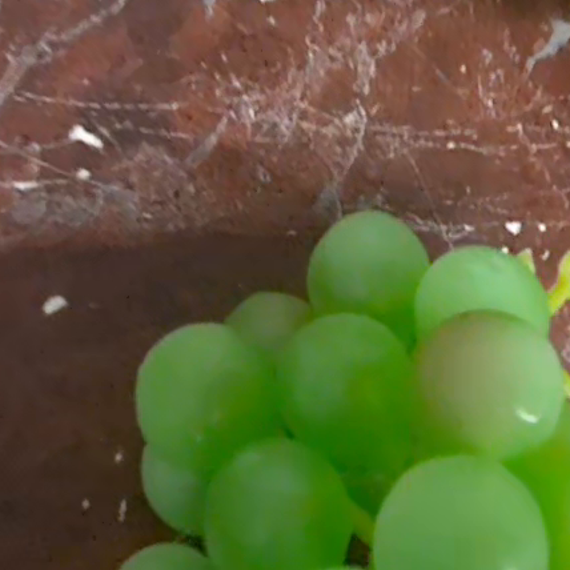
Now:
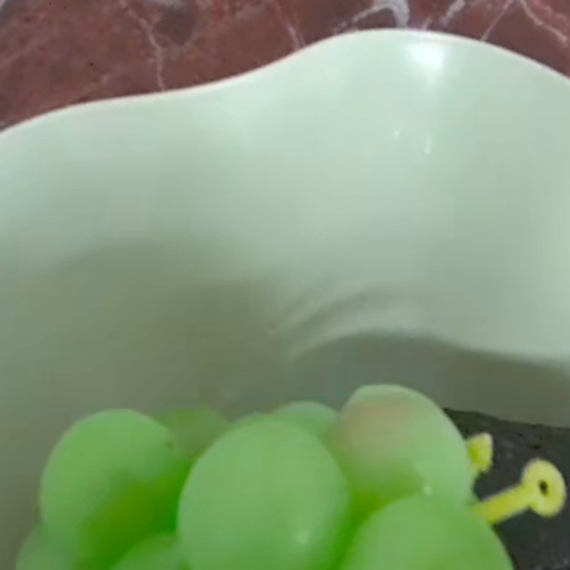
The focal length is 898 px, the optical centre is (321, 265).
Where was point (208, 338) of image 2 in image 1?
out of view
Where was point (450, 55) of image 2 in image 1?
out of view
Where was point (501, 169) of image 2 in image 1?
out of view
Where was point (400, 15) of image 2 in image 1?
out of view
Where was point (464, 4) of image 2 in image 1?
out of view
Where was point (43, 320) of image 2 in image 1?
out of view
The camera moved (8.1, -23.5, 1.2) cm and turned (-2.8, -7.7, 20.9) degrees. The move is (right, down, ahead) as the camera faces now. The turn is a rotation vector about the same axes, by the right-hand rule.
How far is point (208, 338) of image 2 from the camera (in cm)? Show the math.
Same point in image 1: out of view, so can't triangulate
Estimated depth: about 16.2 cm
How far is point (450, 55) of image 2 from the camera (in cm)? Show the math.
Same point in image 1: out of view, so can't triangulate
Estimated depth: about 15.1 cm
